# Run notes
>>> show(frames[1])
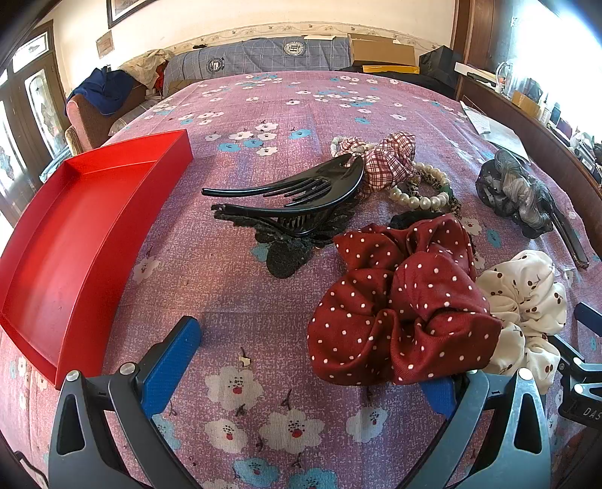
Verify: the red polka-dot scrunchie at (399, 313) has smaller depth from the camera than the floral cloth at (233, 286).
Yes.
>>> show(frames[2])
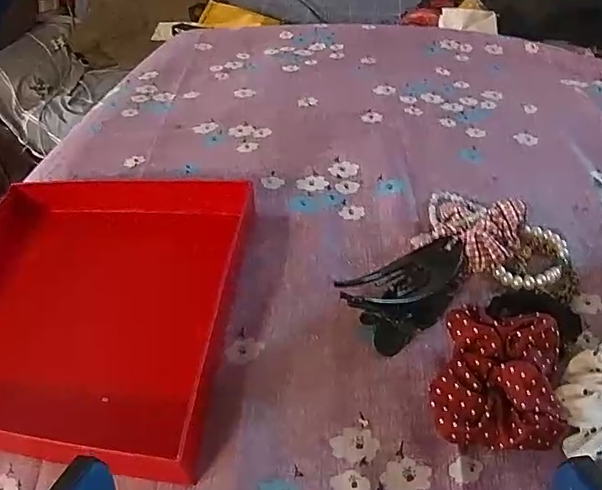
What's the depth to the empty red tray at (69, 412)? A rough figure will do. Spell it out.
Two hundred ninety-five millimetres.
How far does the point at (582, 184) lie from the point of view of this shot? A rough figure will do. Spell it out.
Four hundred thirty-nine millimetres.
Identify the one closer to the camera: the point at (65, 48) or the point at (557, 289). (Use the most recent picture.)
The point at (557, 289).
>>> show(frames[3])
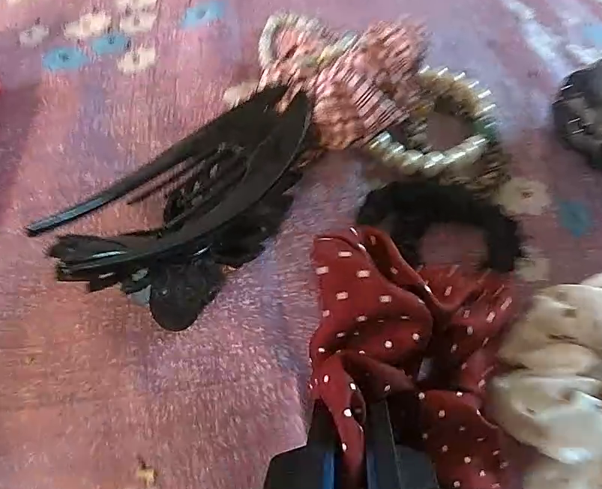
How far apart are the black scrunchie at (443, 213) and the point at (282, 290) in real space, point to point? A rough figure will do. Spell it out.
Seventy millimetres.
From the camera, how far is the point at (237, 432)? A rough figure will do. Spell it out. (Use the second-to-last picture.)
Two hundred eighty-three millimetres.
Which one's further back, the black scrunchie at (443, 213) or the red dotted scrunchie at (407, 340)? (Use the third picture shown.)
The black scrunchie.
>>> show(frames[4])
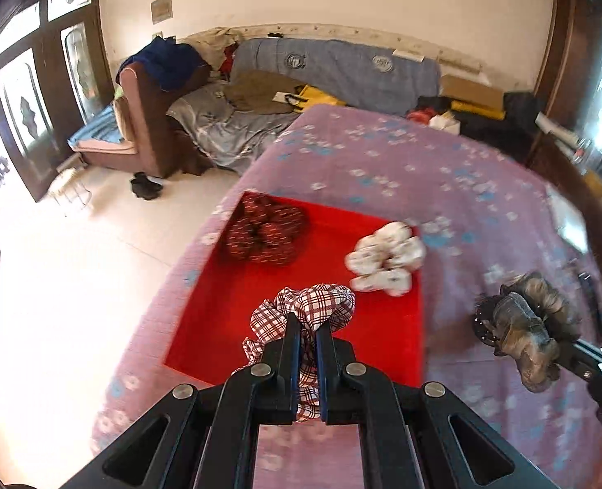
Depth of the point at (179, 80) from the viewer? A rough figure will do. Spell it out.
One thousand two hundred thirty-eight millimetres.
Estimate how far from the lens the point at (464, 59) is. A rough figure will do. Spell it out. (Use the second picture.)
Six hundred forty-eight millimetres.
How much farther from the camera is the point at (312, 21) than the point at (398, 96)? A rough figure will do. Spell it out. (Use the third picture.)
Sixty-five millimetres.
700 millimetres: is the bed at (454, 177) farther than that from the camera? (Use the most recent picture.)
No.
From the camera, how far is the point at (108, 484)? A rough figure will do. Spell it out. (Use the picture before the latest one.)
One hundred twenty-four millimetres.
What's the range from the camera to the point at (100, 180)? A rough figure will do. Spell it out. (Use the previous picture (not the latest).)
One hundred seventy-six millimetres.
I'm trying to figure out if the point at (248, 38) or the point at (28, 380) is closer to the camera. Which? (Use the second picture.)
The point at (28, 380).
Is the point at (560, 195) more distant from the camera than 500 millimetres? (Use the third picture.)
No.
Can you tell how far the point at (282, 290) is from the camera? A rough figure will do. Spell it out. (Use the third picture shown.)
One hundred sixty-one millimetres.
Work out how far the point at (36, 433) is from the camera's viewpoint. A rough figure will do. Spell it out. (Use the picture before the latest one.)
One hundred twenty-eight millimetres.
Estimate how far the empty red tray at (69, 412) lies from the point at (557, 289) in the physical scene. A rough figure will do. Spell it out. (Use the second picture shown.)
Three hundred forty-five millimetres.
